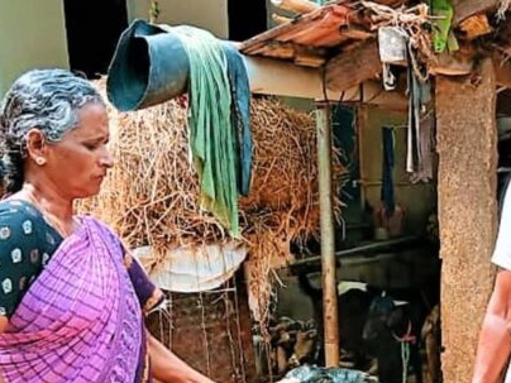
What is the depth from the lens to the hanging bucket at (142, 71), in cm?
250.0
